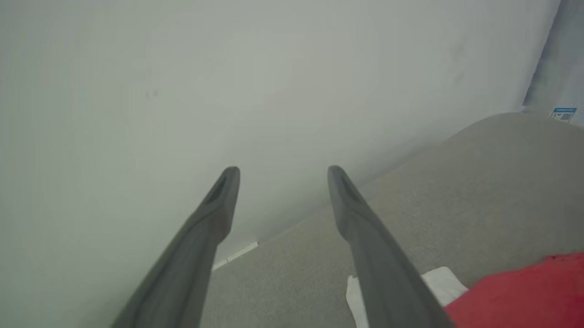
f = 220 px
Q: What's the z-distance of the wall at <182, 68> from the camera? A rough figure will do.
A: Approximately 35 cm
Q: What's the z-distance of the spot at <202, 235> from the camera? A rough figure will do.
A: Approximately 7 cm
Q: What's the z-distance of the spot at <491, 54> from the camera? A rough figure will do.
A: Approximately 56 cm
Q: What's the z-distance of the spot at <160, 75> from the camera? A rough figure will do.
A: Approximately 35 cm
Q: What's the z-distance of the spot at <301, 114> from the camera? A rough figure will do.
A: Approximately 46 cm
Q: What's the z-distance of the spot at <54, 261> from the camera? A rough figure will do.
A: Approximately 42 cm
